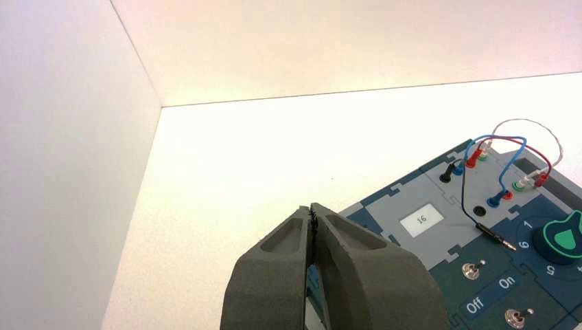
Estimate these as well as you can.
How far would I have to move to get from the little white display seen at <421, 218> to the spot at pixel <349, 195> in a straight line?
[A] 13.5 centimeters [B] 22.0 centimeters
[A] 13.5 centimeters
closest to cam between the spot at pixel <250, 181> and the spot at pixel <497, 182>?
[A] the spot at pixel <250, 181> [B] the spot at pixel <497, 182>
[B] the spot at pixel <497, 182>
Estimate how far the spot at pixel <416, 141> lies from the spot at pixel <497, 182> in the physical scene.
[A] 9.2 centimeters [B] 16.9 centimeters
[B] 16.9 centimeters
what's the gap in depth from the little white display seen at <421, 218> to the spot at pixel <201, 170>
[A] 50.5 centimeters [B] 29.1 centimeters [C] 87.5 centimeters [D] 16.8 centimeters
[D] 16.8 centimeters
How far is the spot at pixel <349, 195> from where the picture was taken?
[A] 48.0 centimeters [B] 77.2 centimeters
[A] 48.0 centimeters
